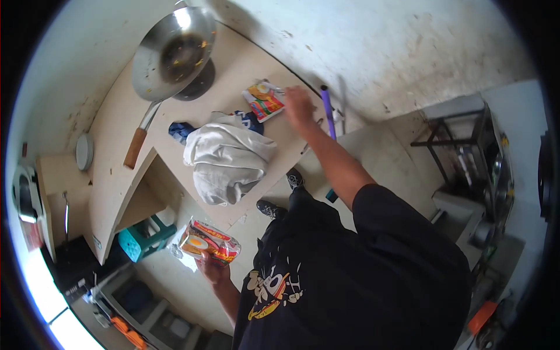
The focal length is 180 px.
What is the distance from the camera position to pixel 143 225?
56.18 inches

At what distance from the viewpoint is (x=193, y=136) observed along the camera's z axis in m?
0.495

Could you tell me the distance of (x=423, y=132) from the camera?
1298 mm

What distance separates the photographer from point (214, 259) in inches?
13.33

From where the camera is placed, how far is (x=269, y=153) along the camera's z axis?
1.730 feet

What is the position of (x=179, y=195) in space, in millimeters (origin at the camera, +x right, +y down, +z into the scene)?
(-886, 164, 1400)

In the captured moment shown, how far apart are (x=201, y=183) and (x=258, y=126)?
25.8 centimetres

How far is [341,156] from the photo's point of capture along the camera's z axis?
37.7cm

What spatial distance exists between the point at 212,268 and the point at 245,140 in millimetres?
334

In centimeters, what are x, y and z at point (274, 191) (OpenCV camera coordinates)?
(-4.7, 11.1, 136.5)

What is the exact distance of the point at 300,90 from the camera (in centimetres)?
46.8

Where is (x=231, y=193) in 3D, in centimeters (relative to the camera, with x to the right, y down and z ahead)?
(-14.3, 4.9, 51.6)

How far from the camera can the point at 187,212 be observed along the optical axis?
1408 mm

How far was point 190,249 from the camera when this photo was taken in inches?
12.33

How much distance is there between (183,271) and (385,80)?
217.8 cm

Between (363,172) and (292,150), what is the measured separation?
313mm
